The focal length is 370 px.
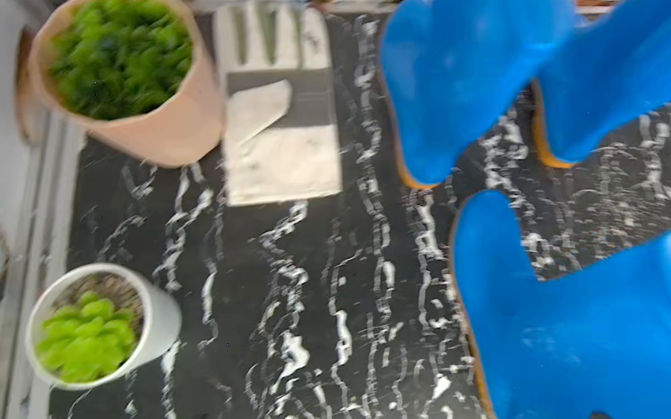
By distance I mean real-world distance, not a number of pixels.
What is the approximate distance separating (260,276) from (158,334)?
4.18 inches

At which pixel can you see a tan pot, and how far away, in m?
[128,71], 0.371 m

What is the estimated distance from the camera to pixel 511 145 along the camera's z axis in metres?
0.45

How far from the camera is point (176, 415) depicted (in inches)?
15.57

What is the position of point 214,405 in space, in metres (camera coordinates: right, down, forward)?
(-0.117, 0.186, 0.395)

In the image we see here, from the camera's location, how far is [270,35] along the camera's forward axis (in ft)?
1.66

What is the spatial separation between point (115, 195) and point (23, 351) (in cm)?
16.7

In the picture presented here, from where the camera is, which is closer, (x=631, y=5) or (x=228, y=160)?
(x=631, y=5)

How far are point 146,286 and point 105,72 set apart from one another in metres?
0.18

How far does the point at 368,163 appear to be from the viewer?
1.495 ft

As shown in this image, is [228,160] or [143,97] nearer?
[143,97]

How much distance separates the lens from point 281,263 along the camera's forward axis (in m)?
0.43

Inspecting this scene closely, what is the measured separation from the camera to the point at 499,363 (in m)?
0.35

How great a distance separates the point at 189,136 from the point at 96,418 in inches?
10.75

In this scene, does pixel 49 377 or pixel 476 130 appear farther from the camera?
pixel 49 377

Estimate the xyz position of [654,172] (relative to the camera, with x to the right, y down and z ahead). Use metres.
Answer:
(0.421, -0.046, 0.427)

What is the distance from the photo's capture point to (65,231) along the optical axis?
45.8 centimetres

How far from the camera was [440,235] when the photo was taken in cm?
42.6
